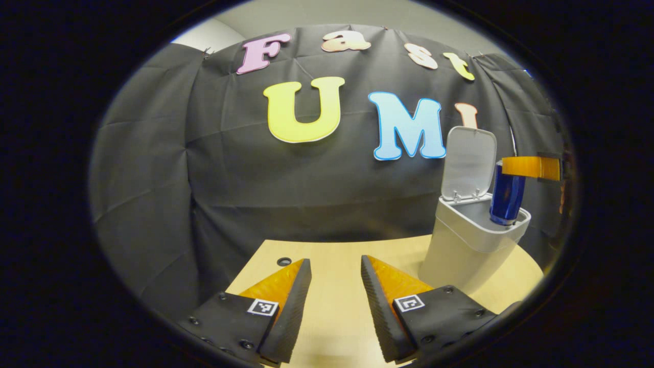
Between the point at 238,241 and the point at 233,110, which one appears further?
the point at 238,241

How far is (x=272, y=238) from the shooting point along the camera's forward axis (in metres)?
0.751

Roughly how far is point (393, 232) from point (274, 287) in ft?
2.504

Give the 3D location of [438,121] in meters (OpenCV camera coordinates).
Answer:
(0.503, -0.339, 0.585)

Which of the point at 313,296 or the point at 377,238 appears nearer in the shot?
the point at 313,296

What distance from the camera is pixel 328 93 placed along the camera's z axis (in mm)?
574

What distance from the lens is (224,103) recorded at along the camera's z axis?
1.887 feet

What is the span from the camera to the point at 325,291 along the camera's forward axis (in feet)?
1.439

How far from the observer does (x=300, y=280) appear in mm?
97

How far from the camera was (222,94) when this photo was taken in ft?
1.840

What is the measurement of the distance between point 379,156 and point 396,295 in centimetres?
62.4

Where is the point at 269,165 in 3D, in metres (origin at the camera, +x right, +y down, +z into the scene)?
(-0.256, -0.099, 0.648)

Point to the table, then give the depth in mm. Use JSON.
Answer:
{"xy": [334, 255], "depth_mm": 625}

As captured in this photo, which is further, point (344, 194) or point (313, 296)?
point (344, 194)

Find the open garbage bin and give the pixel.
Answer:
[473,240]

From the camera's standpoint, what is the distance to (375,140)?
619mm

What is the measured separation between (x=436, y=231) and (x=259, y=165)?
2.277 ft

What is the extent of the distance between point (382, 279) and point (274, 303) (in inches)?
2.90

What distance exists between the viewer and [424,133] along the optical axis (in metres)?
0.604
